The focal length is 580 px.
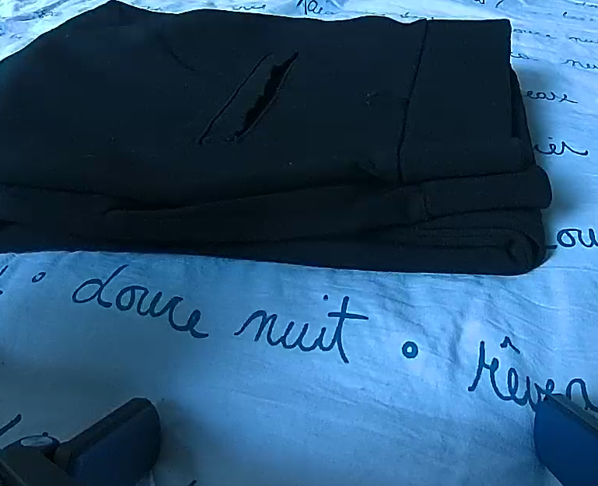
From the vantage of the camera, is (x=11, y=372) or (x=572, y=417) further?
(x=11, y=372)

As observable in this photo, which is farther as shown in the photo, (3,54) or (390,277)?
(3,54)

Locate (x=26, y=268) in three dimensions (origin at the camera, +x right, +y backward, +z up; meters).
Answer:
(-0.100, -0.197, -0.008)

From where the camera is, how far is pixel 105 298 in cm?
18.2

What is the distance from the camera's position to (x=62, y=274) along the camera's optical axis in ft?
0.631

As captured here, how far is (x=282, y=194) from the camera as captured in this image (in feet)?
0.608

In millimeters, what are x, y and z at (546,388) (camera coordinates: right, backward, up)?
(65, -140, -38)

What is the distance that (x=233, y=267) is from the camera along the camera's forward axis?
0.188 meters

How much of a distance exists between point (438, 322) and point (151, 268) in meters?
0.095

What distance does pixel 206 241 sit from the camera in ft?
0.623

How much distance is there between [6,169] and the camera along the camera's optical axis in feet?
0.654

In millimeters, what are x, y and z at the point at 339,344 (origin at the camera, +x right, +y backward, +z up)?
(11, -160, -28)

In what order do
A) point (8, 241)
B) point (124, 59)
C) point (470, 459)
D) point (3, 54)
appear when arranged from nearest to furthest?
point (470, 459) < point (8, 241) < point (124, 59) < point (3, 54)

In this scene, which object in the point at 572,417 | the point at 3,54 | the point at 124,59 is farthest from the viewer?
the point at 3,54

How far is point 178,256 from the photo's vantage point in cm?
19.3

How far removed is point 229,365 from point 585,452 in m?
0.097

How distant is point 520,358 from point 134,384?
0.108 metres

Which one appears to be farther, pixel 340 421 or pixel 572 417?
pixel 340 421

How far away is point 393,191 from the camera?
0.184m

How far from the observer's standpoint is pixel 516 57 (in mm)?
323

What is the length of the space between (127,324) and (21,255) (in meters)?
0.063

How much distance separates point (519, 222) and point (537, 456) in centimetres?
8.1
